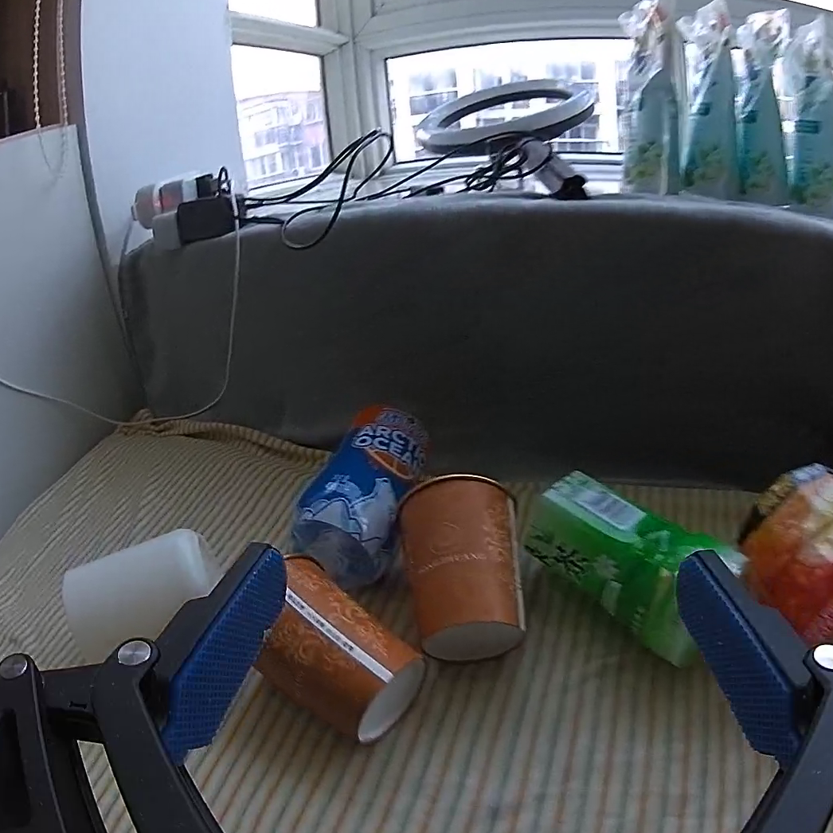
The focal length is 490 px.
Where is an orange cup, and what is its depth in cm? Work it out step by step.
Position in the image: (455, 520)
Edge pixels: (407, 573), (517, 562)
Size in pixels = √((517 − 407)² + (573 − 562)²) = 111 px
Physical size ≈ 5.7 cm
Depth = focal length × physical size ÷ size in pixels = 490 × 5.7 ÷ 111 = 25.2 cm
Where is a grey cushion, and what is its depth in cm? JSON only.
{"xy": [623, 336], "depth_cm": 34.8}
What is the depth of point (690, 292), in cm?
31.9
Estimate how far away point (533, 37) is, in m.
0.839
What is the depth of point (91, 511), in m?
0.358
